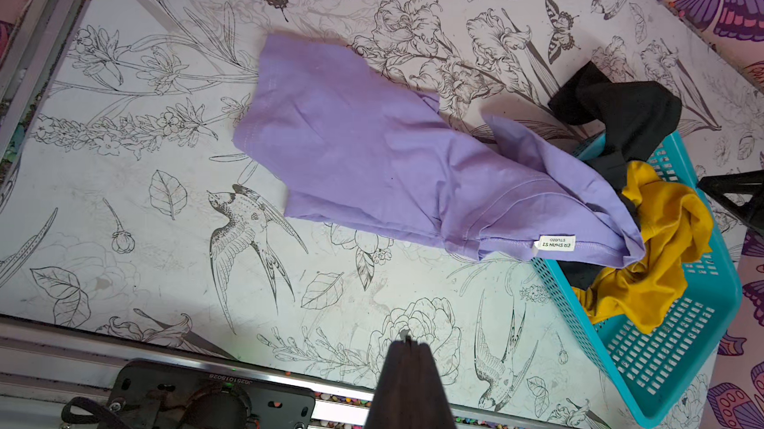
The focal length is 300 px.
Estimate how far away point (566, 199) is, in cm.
32.9
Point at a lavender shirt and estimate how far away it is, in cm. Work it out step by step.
Pixel: (378, 170)
Opposite edges: (245, 115), (620, 201)
Size in the image = √((620 - 245)² + (201 - 115)²) = 385 px
Physical size ≈ 42.3 cm
Depth = focal length × physical size / size in the image = 300 × 42.3 / 385 = 33.0 cm
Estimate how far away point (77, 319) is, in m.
0.293
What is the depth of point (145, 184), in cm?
30.9
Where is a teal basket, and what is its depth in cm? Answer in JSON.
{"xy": [653, 364], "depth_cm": 44.3}
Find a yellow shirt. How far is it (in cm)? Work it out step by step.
Pixel: (638, 290)
Opposite edges: (621, 313), (680, 183)
Size in the image = √((680 - 621)² + (313 - 183)²) = 143 px
Physical size ≈ 17.6 cm
Depth = focal length × physical size / size in the image = 300 × 17.6 / 143 = 36.9 cm
